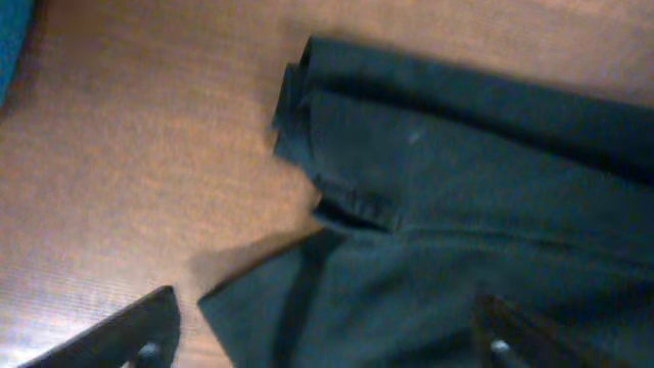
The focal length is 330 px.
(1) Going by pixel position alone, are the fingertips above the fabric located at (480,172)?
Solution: no
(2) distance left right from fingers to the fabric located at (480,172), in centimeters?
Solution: 9.3 right
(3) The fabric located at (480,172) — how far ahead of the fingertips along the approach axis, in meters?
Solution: 0.113
